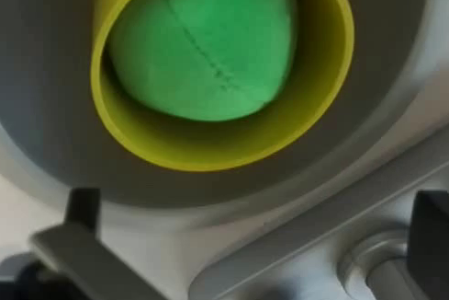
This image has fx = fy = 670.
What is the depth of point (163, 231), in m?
0.259
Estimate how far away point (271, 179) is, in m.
0.251
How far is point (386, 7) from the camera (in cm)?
21.4
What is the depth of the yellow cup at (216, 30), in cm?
18.9
